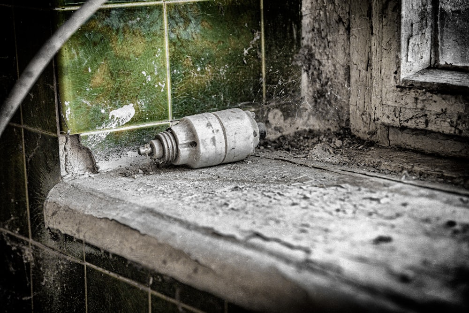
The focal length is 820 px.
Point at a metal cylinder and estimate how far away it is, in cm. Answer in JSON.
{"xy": [208, 139], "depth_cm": 105.6}
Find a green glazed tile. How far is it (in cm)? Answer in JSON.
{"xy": [114, 70], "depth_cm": 106.5}
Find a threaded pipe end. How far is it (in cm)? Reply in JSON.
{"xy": [167, 146], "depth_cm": 104.9}
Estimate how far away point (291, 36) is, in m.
1.191
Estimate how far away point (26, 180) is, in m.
1.119
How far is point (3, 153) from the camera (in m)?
1.153
